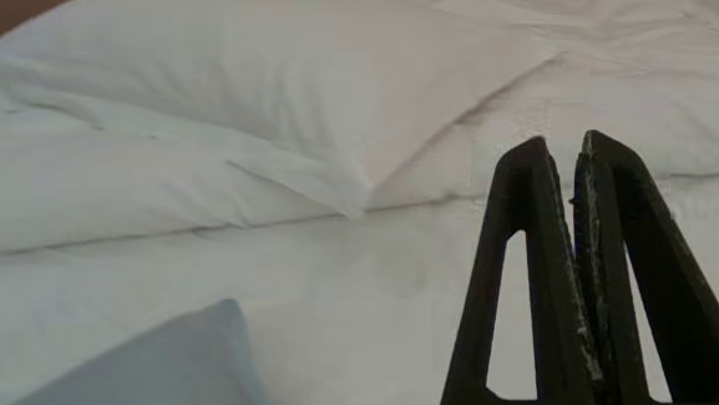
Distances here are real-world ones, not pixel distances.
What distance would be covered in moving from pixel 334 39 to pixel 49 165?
0.386 m

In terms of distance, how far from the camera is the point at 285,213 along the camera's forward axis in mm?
1053

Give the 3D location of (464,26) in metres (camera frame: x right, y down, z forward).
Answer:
(0.155, -0.258, 1.176)

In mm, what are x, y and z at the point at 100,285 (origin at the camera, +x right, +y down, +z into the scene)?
(-290, 96, 992)

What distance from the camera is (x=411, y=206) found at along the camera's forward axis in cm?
106.8

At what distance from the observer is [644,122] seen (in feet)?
3.395

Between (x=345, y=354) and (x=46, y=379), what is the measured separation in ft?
0.955

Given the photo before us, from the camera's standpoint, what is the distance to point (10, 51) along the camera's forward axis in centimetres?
124.6

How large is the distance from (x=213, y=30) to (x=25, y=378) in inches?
19.52

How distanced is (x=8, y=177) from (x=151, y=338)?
483 millimetres

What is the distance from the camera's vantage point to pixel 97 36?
1.200 meters

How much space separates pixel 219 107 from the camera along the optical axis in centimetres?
108.7

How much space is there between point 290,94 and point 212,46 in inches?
6.33

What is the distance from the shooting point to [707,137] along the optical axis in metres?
1.016

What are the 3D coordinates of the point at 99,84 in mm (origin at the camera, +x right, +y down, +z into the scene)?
(-350, -163, 1189)

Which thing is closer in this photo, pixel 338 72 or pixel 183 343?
pixel 183 343

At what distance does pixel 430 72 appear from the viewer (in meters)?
1.059

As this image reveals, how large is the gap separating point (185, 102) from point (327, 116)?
0.791 feet

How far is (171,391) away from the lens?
0.621 m
